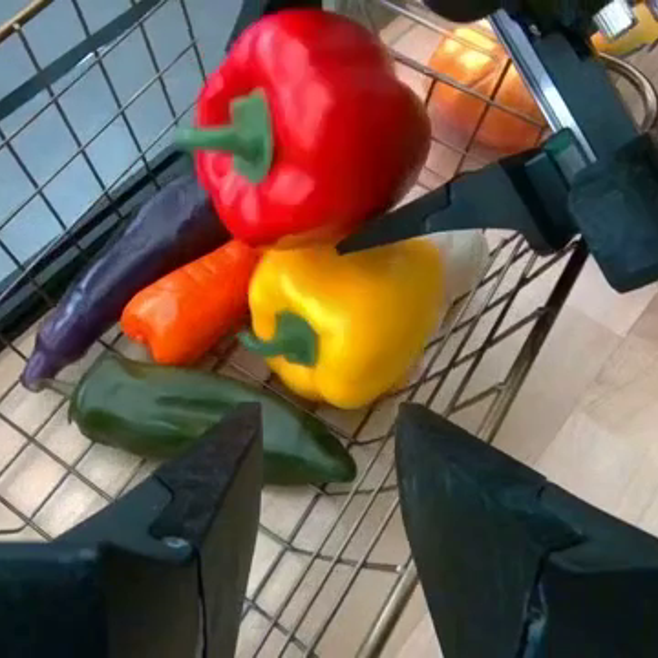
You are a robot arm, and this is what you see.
Hey, how would you shift the carrot at x=200, y=300 so it ends up where the dark eggplant at x=127, y=275 is? Use the camera's left/right, up/down and forward/back. Answer in cm.
Answer:
Left by 3.7 centimeters; up by 1.3 centimeters; forward by 1.3 centimeters
quick one: in the image, would the long green pepper at x=200, y=412 go down or up to get to the carrot at x=200, y=300?
Answer:
Up
The yellow pepper at x=346, y=320 is where the long green pepper at x=200, y=412 has to end up. Which way does it move, left or right?
Answer:
Right
